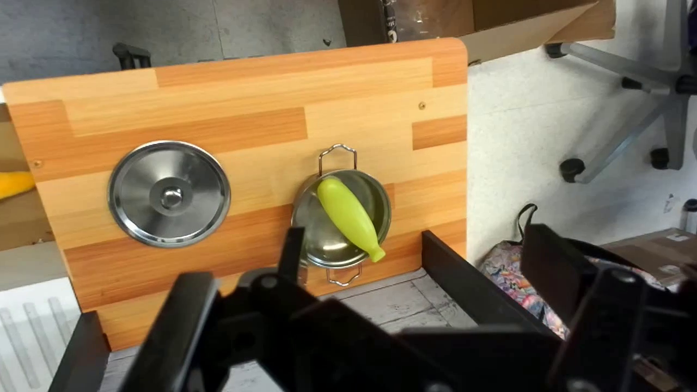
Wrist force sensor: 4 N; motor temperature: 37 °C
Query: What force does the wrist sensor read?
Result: 4 N
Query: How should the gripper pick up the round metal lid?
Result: Grasp it by the knob in the middle and lift it straight up.
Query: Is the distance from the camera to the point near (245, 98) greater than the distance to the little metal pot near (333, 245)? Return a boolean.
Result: False
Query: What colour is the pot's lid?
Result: Silver
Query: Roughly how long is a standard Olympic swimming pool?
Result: A standard Olympic swimming pool is 50 metres long.
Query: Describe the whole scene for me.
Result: A wooden board holds a metal pot with a banana-shaped object in it, and a round metal lid lies beside the pot. Around the board are a grey and white floor, an open cardboard box, and the wheeled base of a chair. Dark parts of the gripper fill much of the bottom of the view.
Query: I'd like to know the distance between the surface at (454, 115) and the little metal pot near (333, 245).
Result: 187 millimetres.
